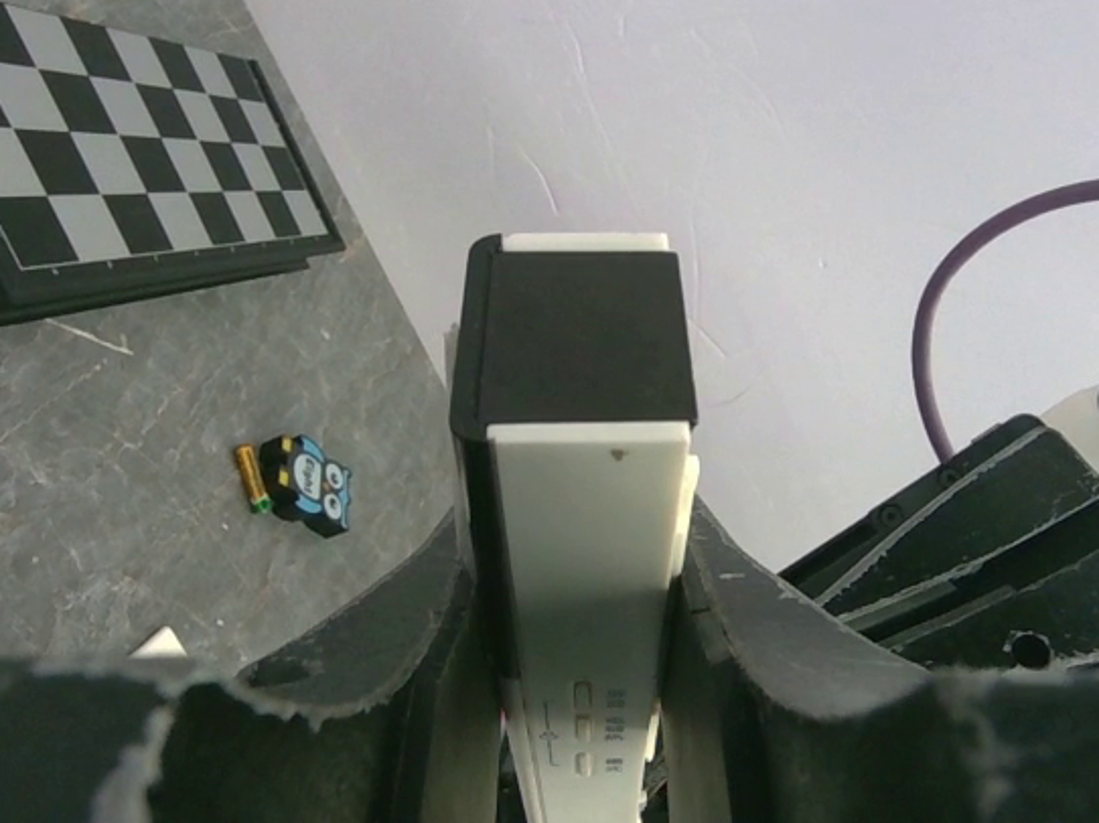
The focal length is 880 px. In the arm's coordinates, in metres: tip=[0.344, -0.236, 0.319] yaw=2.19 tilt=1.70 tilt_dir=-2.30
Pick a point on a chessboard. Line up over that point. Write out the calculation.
Chessboard: pixel (88, 171)
Spot straight below the gripper: left of the image
Error right in the image: about -0.064 m, ignoring height (the point only appears right of the landing spot because of the viewpoint)
Error up in the image: about 0.327 m
Image right, in the arm's axes = (cos(yaw), sin(yaw)) = (cos(2.19), sin(2.19)) = (-0.580, 0.814)
Image up, in the arm's axes = (-sin(yaw), cos(yaw)) = (-0.814, -0.580)
Move = error right * image right + error up * image up = -0.064 * (-0.580, 0.814) + 0.327 * (-0.814, -0.580) = (-0.229, -0.242) m
Target = tip + move = (0.344, -0.236) + (-0.229, -0.242) = (0.115, -0.478) m
Distance to move = sqrt((-0.229)^2 + (-0.242)^2) = 0.333 m
Lined up before moving (within 0.02 m)? 0.333 >= 0.02, so no
